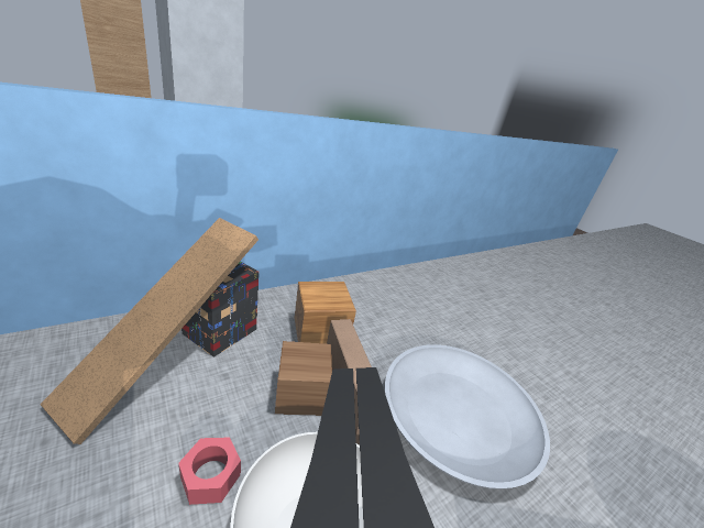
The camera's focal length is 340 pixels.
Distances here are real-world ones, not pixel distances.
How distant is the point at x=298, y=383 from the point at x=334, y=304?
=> 11 cm.
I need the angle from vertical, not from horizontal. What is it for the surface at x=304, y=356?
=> 90 deg.
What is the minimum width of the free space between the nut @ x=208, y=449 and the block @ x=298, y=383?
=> 5 cm.
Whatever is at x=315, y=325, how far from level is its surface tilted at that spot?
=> 90 deg.
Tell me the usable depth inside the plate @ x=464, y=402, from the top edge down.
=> 2 cm.
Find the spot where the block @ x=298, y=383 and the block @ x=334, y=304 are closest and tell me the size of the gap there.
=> 4 cm.
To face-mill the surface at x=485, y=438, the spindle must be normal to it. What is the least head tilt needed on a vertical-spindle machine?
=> 0 deg.
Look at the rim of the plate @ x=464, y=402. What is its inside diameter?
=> 16 cm.
